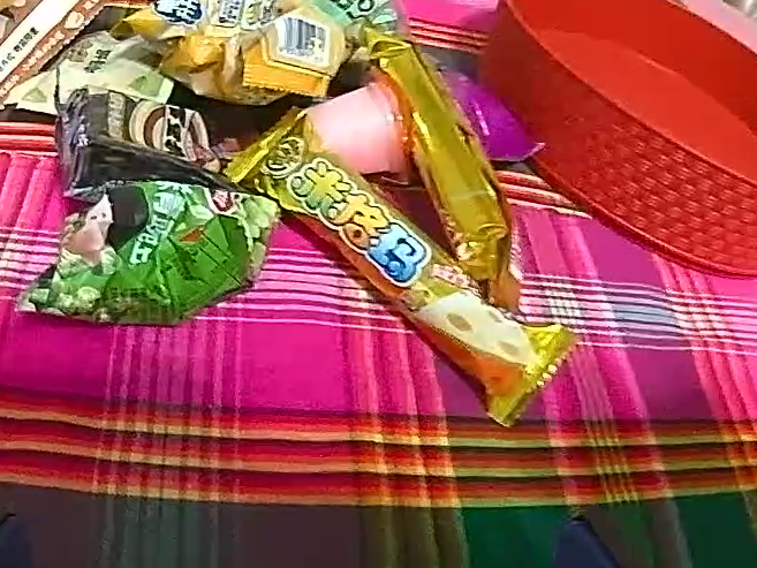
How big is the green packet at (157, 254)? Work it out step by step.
Real size ≈ 6.0 cm
Opposite edges: (61, 241), (259, 269)
Size in the image = √((259 - 61)² + (269 - 241)²) = 200 px
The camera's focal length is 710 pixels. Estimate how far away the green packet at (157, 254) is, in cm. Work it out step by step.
Distance = focal length × real size / size in the image = 710 × 6.0 / 200 = 21.3 cm
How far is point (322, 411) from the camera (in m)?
0.210
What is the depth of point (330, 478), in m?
0.197
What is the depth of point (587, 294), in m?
0.262
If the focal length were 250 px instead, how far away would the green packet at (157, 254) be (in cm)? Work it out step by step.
Distance = focal length × real size / size in the image = 250 × 6.0 / 200 = 7.5 cm
